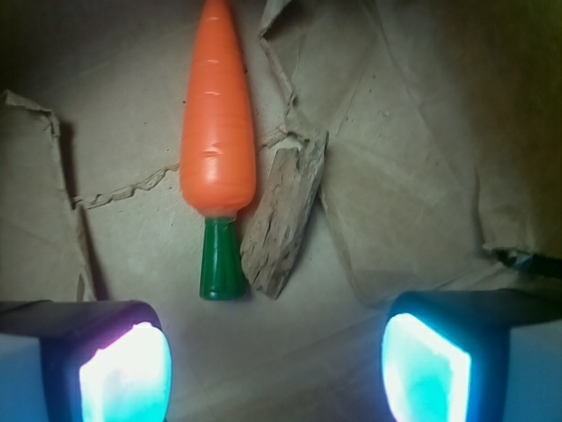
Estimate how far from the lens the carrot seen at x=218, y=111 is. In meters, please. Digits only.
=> 0.106
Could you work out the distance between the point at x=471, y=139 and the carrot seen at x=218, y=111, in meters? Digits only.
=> 0.101
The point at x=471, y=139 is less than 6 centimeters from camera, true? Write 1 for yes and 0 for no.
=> 0
